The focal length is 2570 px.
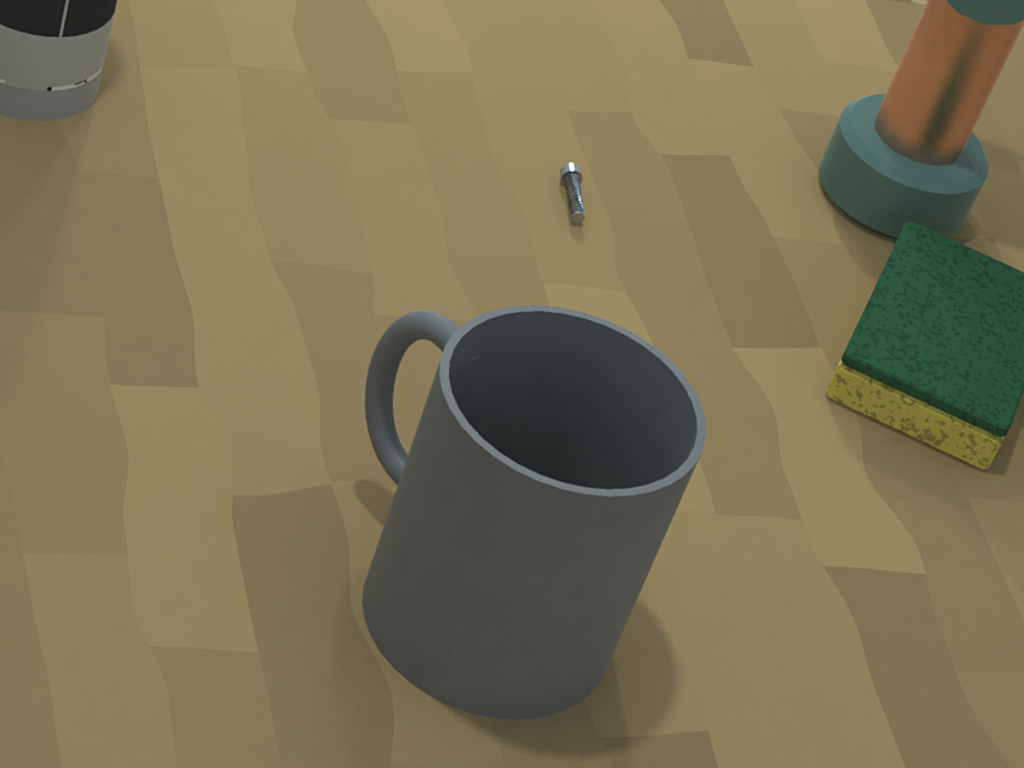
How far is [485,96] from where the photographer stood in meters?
1.13

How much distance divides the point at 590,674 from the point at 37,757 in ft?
0.62

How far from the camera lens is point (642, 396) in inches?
33.94

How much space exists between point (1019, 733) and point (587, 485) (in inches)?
7.16

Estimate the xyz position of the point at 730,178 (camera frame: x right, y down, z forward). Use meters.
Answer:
(0.097, -0.091, 1.135)

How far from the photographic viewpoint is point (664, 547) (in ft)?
3.10

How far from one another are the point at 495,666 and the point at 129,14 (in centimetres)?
39.6

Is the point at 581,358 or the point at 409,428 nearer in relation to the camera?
the point at 581,358

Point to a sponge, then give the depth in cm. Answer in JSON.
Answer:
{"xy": [939, 347], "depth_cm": 104.0}

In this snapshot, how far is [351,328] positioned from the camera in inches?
38.89

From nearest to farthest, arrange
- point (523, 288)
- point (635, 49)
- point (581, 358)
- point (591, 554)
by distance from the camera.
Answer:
point (591, 554)
point (581, 358)
point (523, 288)
point (635, 49)

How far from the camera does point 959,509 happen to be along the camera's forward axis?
3.303 ft

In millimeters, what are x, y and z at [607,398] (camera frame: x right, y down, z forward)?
(32, 5, 872)

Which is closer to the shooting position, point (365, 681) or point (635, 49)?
point (365, 681)

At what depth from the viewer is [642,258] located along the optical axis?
42.25 inches

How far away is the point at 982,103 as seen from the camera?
111.0cm

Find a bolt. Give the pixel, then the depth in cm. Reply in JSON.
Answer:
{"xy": [573, 190], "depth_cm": 108.3}

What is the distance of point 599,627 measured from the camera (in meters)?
0.84

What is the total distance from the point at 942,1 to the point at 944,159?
0.08 metres
